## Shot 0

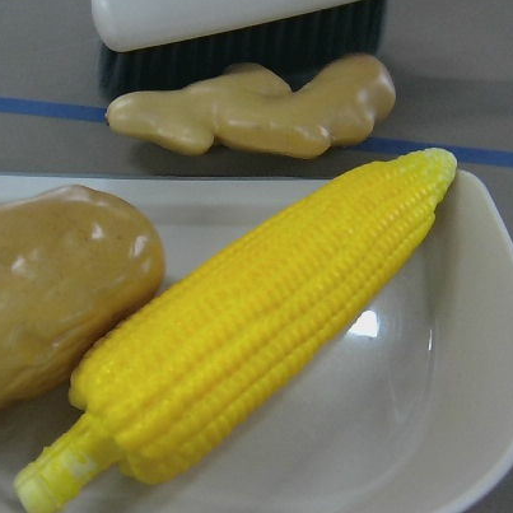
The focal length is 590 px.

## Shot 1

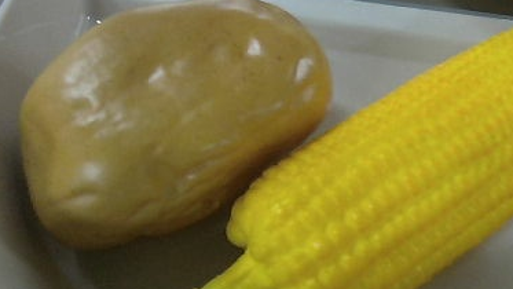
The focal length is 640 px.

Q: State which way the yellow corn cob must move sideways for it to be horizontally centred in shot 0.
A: Right.
